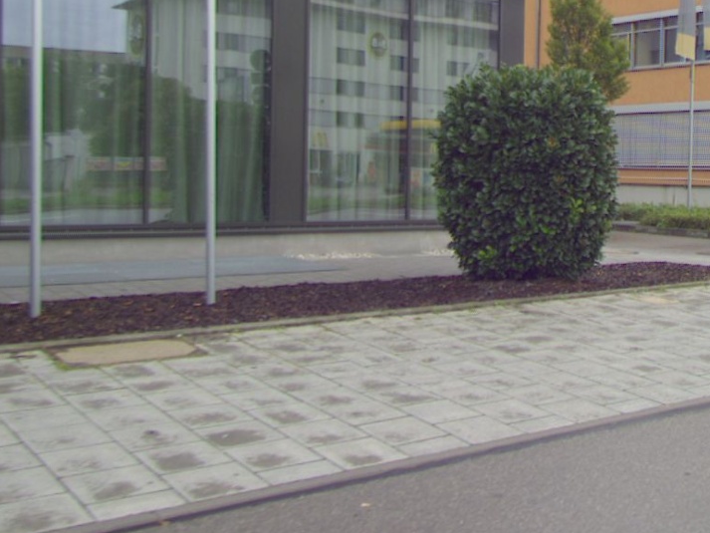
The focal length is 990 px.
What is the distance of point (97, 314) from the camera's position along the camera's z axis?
816 centimetres

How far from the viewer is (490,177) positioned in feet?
32.9

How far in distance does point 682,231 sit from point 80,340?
15.3 metres

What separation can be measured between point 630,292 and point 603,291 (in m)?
0.28

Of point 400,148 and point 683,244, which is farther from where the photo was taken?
point 683,244

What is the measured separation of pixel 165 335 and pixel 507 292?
3245 mm

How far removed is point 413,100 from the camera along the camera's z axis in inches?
577

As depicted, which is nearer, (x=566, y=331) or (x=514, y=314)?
(x=566, y=331)

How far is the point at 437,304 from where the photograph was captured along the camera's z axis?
8273mm

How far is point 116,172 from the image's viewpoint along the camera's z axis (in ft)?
41.3

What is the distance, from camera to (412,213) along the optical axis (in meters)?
14.9

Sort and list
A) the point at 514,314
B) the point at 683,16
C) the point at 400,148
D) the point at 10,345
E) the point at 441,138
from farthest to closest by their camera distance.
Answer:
the point at 683,16 → the point at 400,148 → the point at 441,138 → the point at 514,314 → the point at 10,345

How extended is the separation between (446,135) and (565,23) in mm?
14843

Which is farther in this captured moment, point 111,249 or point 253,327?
point 111,249

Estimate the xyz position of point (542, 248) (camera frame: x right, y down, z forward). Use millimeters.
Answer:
(1902, -165, 9899)

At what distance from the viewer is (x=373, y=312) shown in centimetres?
796

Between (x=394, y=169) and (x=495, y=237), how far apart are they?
4.85 metres

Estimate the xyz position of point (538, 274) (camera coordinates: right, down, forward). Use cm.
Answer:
(193, 8, 1027)

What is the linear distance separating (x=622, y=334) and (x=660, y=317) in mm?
973

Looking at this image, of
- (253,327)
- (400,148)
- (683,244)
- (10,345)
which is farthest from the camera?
(683,244)

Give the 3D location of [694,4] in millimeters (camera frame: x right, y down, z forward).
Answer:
(7177, -5325, 19803)

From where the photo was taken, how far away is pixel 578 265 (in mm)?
10207

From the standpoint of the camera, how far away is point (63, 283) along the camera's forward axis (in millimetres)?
10217
